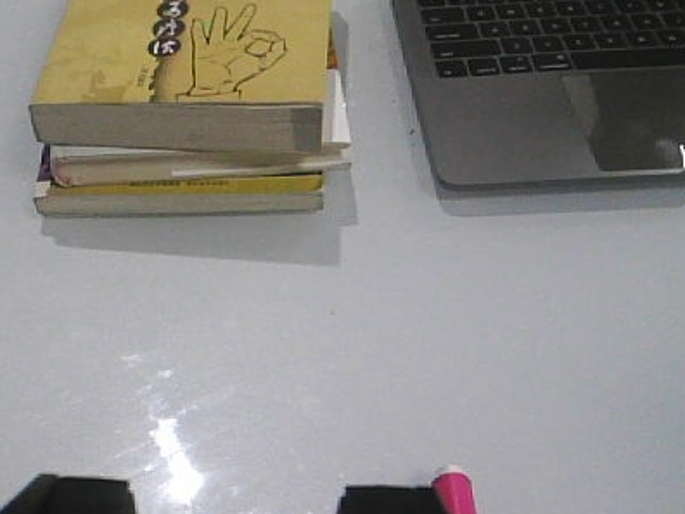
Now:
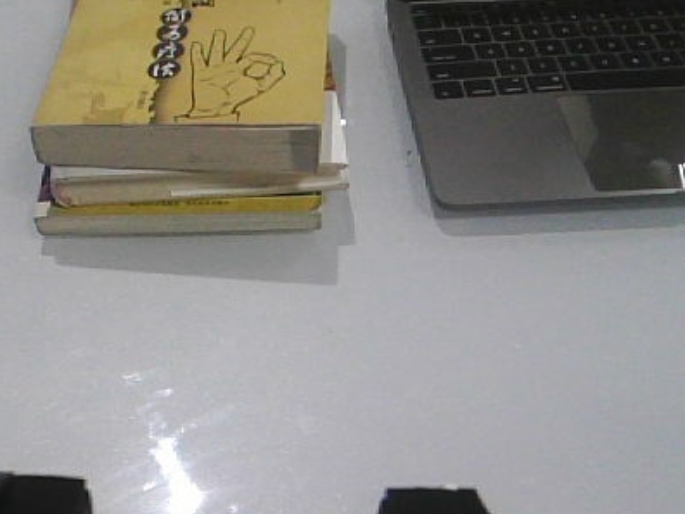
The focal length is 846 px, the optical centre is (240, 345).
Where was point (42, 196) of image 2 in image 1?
[41, 176]
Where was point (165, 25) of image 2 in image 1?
[165, 1]
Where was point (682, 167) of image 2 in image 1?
[684, 147]
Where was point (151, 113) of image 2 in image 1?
[151, 91]
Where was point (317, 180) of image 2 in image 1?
[319, 160]
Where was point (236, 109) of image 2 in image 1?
[237, 88]
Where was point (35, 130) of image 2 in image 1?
[34, 109]
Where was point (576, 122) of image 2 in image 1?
[581, 101]
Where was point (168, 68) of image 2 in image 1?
[169, 45]
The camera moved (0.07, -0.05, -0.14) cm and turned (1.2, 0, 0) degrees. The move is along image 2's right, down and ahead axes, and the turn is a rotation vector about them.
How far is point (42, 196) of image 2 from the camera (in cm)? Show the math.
Match in image 1: (41, 176)
Lens distortion: small
With the camera's turn undone = (41, 176) rotated by (-1.2, 0, 0) degrees = (42, 194)
Parallax in y = 194 - 196 = -2 px, too small to triangulate
Depth by eye ≈ 45.6 cm
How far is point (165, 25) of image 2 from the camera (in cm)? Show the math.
Match in image 1: (165, 1)
Lens distortion: small
With the camera's turn undone = (165, 1) rotated by (-1.2, 0, 0) degrees = (166, 21)
Parallax in y = 21 - 25 = -4 px, too small to triangulate
Depth by eye ≈ 46.7 cm
